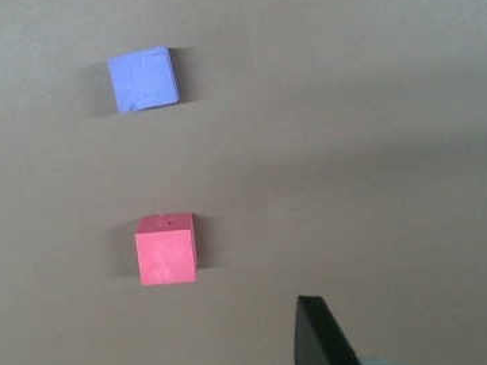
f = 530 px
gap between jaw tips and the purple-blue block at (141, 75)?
My estimate: 0.394 m.
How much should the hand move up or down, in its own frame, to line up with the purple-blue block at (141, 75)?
Go 0.083 m up.
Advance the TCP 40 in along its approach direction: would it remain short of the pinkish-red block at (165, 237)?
No.
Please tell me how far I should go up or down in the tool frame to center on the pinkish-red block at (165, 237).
Go 0.091 m down.
